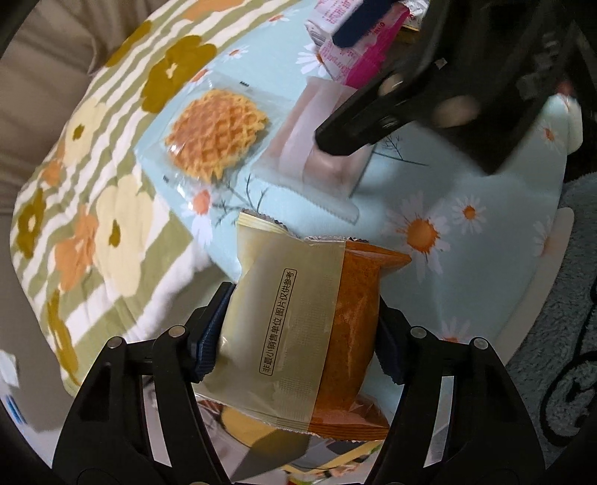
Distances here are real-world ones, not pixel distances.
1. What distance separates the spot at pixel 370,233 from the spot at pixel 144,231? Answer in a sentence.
The 3D distance between the spot at pixel 370,233 and the spot at pixel 144,231 comes to 0.431m.
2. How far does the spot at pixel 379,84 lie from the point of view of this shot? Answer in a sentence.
The depth of the spot at pixel 379,84 is 0.063m.
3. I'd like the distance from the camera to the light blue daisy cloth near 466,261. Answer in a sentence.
In this image, the depth of the light blue daisy cloth near 466,261 is roughly 0.153m.
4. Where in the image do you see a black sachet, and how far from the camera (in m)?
I can't tell, because I don't see any black sachet.
